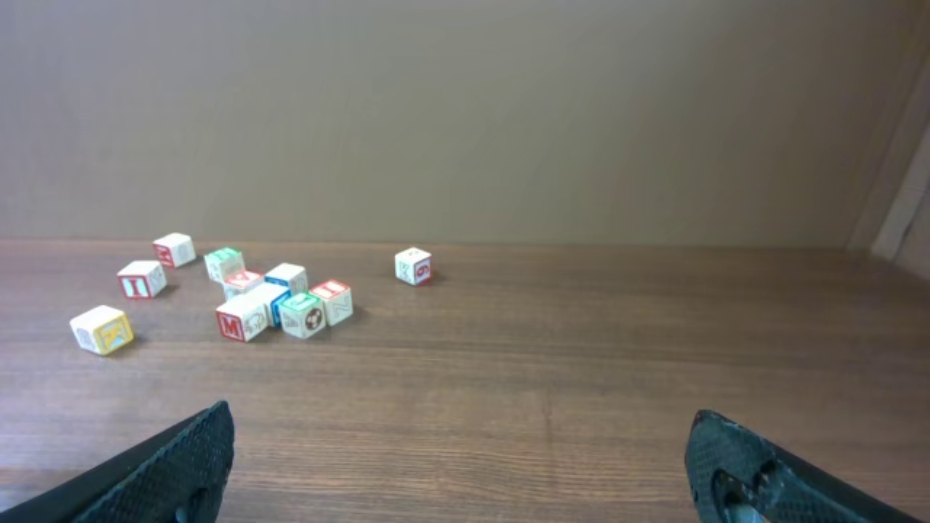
<question>Would the left-right distance between the green-sided wooden cube at pixel <301, 307> and the pale wooden cube at pixel <102, 329> start shrinking if the green-sided wooden cube at pixel <301, 307> rolled toward the left of the picture?</question>
<answer>yes</answer>
<question>In 'from the camera, the green-sided wooden cube at pixel <301, 307> is on the ___ of the pale wooden cube at pixel <102, 329>', which option is incorrect, left or right?</question>
<answer>left</answer>
